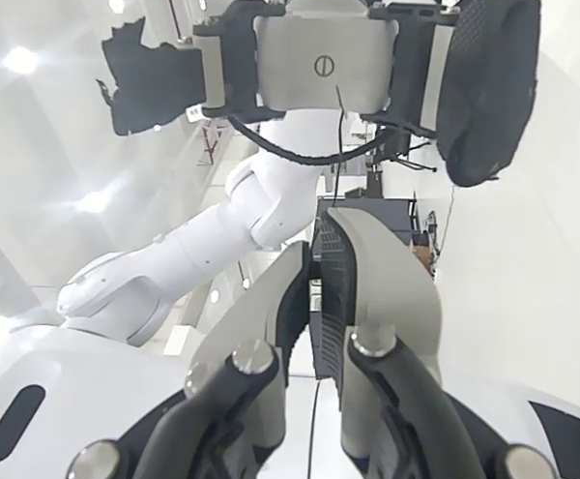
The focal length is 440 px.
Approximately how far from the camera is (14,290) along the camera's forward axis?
16.730 feet

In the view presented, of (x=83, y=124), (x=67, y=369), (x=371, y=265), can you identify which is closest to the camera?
(x=371, y=265)

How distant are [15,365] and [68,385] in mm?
57

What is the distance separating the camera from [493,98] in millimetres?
130

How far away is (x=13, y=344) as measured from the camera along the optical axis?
0.455 m

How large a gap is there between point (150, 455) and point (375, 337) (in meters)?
0.048

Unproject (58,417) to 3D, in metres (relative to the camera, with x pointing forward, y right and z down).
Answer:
(0.398, -0.204, 0.158)

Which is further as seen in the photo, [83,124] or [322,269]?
[83,124]

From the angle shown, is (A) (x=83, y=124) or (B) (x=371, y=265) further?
(A) (x=83, y=124)

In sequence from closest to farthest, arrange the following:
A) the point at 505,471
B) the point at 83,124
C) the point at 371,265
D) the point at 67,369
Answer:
the point at 505,471 < the point at 371,265 < the point at 67,369 < the point at 83,124

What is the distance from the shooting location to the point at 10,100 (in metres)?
4.801

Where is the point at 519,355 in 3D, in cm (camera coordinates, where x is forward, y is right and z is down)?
(226.4, 125.4, 62.9)

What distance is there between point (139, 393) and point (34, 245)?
5.540 metres

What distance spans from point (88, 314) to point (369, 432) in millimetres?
533

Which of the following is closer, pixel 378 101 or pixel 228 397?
pixel 228 397

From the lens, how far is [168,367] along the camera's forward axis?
446 mm

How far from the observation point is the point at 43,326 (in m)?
0.486

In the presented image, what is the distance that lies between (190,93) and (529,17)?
0.112m

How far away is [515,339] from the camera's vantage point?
2.321 metres

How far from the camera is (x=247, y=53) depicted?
0.564 feet

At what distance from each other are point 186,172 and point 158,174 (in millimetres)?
484

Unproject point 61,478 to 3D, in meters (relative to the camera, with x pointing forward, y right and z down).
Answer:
(0.364, -0.184, 0.194)

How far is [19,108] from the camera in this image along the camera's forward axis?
489.4 centimetres
